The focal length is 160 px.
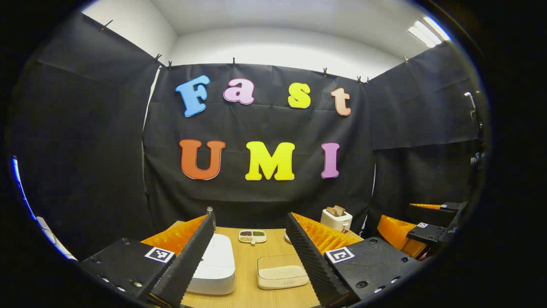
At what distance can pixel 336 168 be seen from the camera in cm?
106.4

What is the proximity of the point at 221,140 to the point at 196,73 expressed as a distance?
0.66 metres

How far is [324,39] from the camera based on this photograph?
1318 mm

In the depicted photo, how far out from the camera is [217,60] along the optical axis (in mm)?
1033

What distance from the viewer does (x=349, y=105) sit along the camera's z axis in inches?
43.08

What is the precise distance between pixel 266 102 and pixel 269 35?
93.2 centimetres

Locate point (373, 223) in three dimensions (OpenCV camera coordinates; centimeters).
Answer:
(76.7, 59.0, 91.5)

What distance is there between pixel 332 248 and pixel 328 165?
3.397ft

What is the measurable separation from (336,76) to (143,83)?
4.942 ft

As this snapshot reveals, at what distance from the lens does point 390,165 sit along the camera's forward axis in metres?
0.93

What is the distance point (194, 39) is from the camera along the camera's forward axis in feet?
3.33

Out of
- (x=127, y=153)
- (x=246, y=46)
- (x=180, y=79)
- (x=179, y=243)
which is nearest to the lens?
(x=179, y=243)

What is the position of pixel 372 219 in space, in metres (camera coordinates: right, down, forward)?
(0.760, 0.562, 0.933)

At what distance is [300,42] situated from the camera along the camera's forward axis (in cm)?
123.4

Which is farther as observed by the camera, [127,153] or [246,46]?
[246,46]

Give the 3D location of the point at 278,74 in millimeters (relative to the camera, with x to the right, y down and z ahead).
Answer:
(52, -689, 1082)

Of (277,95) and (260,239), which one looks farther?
(277,95)

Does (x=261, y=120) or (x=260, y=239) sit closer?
(x=260, y=239)

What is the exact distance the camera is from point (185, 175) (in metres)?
0.92

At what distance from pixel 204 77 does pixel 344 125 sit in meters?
1.13

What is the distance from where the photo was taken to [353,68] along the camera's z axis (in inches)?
49.97

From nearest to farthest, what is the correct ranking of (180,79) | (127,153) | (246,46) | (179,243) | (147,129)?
(179,243) → (127,153) → (147,129) → (180,79) → (246,46)

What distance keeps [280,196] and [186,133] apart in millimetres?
791
